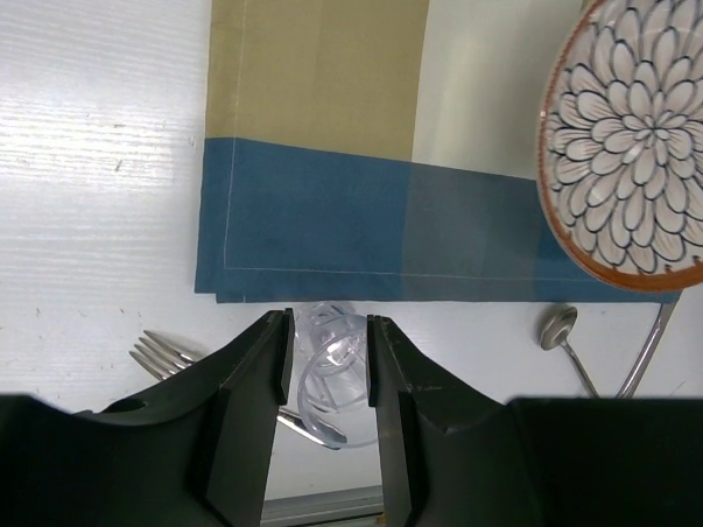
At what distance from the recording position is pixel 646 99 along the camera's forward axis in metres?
0.294

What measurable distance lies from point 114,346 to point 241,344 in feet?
0.830

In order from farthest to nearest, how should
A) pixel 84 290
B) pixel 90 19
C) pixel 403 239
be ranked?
pixel 403 239
pixel 84 290
pixel 90 19

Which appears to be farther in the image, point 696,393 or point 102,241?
point 696,393

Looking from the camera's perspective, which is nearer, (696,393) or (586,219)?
(586,219)

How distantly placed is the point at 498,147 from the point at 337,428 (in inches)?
10.70

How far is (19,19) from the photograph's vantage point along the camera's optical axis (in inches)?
10.37

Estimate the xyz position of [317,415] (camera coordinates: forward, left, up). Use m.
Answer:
(0.384, 0.029, -0.129)

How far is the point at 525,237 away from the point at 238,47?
0.280m

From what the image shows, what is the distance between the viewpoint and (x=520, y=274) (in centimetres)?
41.7

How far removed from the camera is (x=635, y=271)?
1.011ft

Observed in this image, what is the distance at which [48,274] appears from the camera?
29.6 centimetres

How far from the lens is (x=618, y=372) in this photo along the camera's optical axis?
1.608 feet

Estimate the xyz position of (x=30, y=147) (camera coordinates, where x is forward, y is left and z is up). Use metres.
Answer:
(0.278, 0.198, 0.072)

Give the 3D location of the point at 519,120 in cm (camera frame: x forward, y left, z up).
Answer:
(37.5, -13.7, 11.6)

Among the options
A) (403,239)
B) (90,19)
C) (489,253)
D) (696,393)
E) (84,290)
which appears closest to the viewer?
(90,19)

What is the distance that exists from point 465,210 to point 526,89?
0.352ft

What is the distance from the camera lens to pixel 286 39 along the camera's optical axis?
1.015 ft

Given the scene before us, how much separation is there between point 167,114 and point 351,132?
0.127 m

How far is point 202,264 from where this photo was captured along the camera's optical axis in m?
0.321

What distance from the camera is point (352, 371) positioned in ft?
1.264

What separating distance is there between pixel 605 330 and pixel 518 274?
0.449 ft

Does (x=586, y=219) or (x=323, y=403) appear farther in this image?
(x=323, y=403)
